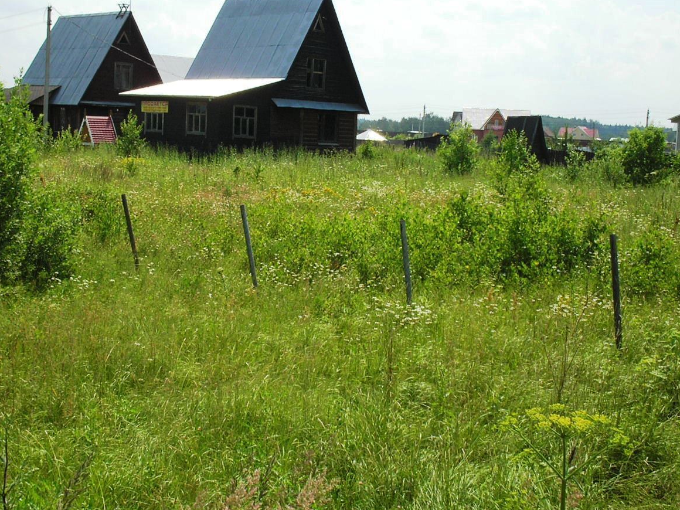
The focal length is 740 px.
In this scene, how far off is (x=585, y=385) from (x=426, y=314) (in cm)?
215

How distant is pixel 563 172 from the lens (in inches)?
974

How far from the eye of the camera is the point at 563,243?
1054cm

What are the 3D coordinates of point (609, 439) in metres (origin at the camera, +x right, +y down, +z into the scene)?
(1.77, 1.22, 4.96)

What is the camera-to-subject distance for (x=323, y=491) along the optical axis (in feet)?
9.53

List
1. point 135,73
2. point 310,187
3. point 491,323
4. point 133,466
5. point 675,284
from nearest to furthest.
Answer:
1. point 133,466
2. point 491,323
3. point 675,284
4. point 310,187
5. point 135,73

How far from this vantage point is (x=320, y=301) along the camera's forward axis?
8661 millimetres

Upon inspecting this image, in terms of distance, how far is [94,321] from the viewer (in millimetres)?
7020

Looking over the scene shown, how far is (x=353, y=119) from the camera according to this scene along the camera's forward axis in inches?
1343

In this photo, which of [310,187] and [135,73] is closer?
[310,187]

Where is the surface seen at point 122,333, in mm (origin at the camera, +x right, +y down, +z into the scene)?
(-2021, 733, 6867)

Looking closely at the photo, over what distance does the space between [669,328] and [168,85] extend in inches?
1161

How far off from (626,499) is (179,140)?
28777 millimetres

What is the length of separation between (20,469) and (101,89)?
36636 mm

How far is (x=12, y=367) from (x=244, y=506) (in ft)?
12.7

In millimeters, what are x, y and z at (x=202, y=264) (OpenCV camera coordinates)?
(-1948, 136, 10472)

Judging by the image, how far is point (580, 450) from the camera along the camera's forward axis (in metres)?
4.97

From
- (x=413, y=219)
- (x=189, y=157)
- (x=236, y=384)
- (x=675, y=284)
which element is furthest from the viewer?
(x=189, y=157)

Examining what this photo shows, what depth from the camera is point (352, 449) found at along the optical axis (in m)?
4.85

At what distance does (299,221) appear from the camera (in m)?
12.3

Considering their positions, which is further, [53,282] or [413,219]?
[413,219]

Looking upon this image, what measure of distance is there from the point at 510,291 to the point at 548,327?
1.68 m
